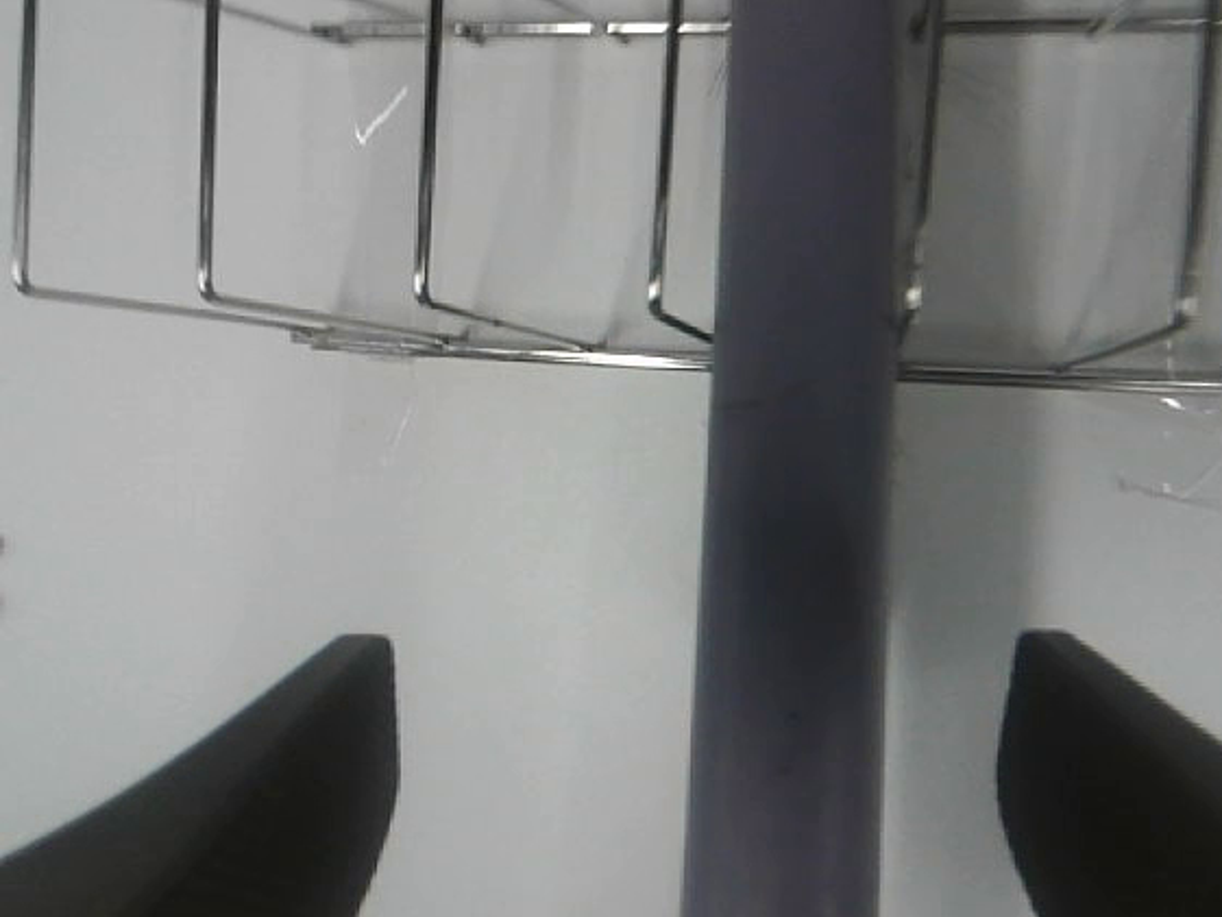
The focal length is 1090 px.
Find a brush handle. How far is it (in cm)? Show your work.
Location: (802, 488)
Endpoints: (709, 463), (887, 469)
Span in pixels = √((887 − 709)² + (469 − 463)²) = 178 px
Real span ≈ 2.8 cm
Depth = focal length × real span ÷ span in pixels = 1090 × 2.8 ÷ 178 = 17.1 cm
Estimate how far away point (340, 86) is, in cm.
28.3
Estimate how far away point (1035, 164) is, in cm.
25.5
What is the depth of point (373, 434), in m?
0.285
